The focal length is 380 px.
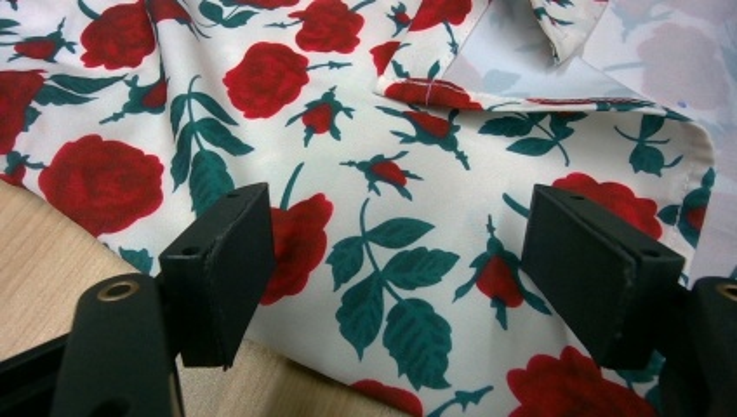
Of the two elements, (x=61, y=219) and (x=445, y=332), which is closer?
(x=445, y=332)

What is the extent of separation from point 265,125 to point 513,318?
0.423 feet

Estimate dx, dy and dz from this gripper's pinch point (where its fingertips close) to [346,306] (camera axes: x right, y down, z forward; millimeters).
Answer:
(-18, 30, 27)

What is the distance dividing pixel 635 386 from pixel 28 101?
10.48 inches

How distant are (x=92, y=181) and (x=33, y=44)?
0.09m

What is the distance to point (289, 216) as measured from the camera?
0.15m

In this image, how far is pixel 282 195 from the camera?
155 millimetres

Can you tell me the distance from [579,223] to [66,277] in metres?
0.18

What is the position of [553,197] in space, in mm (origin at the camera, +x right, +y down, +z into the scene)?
(48, -3, 97)

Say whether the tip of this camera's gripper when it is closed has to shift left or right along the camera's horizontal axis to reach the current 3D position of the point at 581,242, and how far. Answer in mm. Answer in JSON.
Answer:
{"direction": "right", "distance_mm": 38}

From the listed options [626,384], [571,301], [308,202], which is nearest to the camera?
[571,301]

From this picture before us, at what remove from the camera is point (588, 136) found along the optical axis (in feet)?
0.52

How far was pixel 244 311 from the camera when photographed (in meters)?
0.09

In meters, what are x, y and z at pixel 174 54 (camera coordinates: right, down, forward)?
(-0.088, -0.071, 0.172)

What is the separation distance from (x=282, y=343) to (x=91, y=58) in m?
0.17

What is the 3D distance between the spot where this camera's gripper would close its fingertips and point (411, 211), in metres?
0.04

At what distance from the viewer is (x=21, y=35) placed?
0.19 meters

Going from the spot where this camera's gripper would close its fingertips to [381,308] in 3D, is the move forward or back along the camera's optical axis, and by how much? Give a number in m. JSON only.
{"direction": "forward", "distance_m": 0.026}

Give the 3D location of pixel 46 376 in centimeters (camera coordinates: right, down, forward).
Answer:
(-5.4, 2.9, 6.3)

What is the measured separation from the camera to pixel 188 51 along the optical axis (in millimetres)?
174

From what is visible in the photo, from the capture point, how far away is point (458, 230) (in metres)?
0.15

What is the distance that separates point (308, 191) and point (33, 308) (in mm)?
116

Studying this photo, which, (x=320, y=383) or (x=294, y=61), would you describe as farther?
(x=294, y=61)

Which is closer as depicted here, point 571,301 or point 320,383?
point 571,301

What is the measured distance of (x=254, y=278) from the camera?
93mm

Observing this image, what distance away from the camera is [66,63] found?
18.3 cm

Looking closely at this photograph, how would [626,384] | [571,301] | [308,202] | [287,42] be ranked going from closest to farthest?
[571,301], [626,384], [308,202], [287,42]
